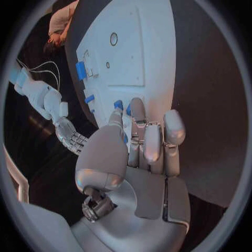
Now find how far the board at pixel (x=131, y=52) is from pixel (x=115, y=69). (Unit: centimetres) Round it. 5 centimetres
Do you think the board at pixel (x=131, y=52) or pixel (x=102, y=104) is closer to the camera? the board at pixel (x=131, y=52)
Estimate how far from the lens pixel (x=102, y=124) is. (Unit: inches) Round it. 13 inches
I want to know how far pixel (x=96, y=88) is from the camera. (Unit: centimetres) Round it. 22 centimetres
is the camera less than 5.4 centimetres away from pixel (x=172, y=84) no
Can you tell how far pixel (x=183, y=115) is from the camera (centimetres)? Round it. 10 centimetres
